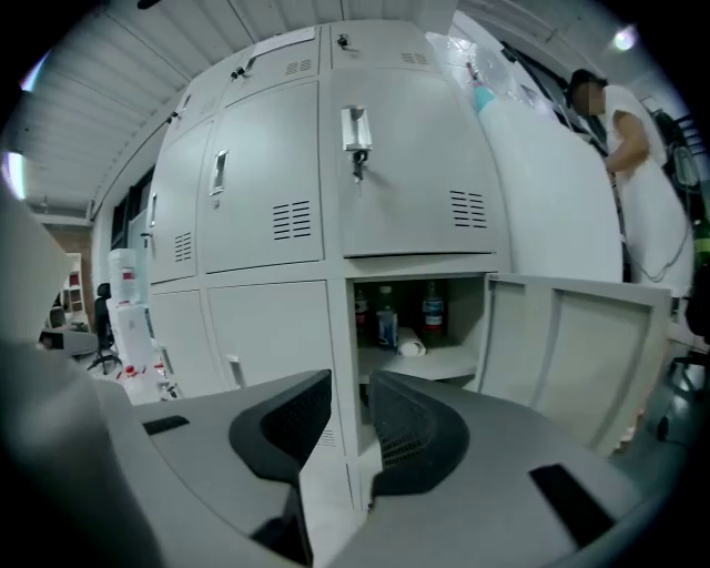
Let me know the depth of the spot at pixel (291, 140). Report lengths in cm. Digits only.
24

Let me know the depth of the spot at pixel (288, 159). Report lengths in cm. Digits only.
24

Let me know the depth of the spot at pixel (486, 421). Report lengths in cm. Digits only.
4

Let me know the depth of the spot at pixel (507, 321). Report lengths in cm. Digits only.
23

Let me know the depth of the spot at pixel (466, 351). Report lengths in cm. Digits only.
37

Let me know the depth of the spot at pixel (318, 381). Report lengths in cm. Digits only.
9

